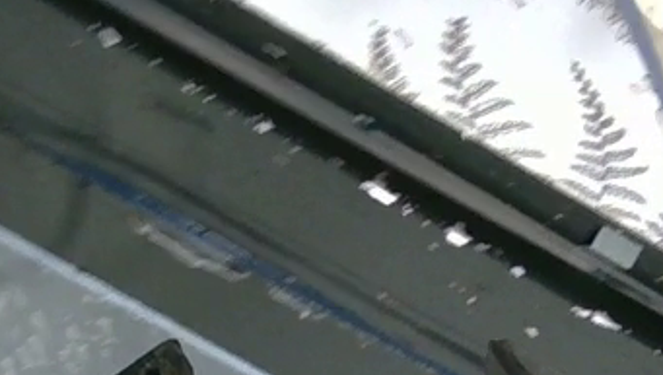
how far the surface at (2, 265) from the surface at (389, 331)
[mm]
I get 167 millimeters.
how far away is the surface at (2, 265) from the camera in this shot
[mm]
About 345 millimeters.
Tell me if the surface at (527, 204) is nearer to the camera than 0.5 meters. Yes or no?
yes
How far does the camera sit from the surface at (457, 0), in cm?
Looks like 19.5 centimeters.
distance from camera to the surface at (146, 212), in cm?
28.5 centimeters or so.
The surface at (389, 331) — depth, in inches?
Maybe 11.3 inches.
